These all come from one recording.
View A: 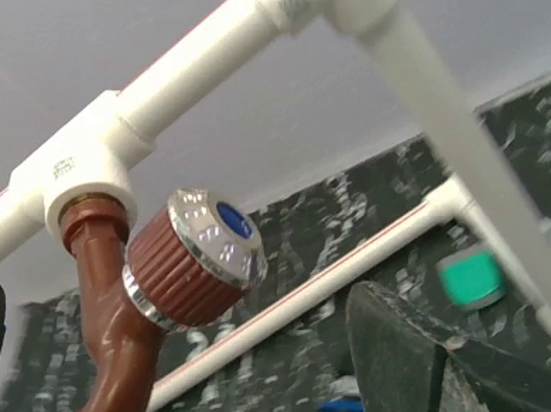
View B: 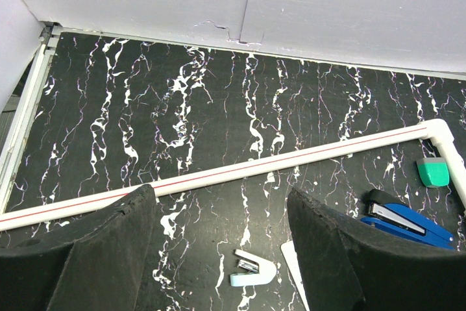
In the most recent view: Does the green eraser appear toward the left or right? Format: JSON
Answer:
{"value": "right"}
